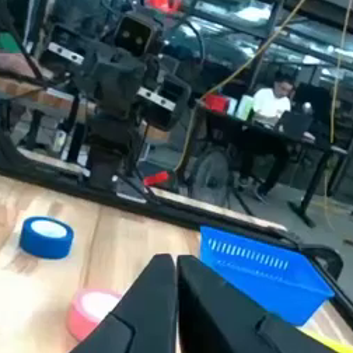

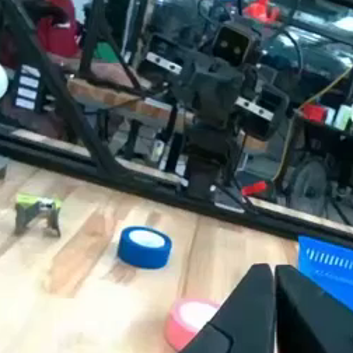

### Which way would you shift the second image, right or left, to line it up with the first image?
Left

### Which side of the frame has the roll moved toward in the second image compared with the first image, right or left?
Right

